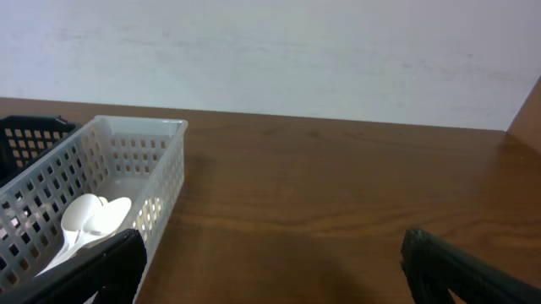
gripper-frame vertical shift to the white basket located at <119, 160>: 97 mm down.
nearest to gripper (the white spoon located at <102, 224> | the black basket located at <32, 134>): The white spoon.
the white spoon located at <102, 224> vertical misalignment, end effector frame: 123 mm down.
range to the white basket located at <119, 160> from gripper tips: 350 mm.
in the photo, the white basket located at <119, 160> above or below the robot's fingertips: Above.
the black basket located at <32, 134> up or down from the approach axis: Down.
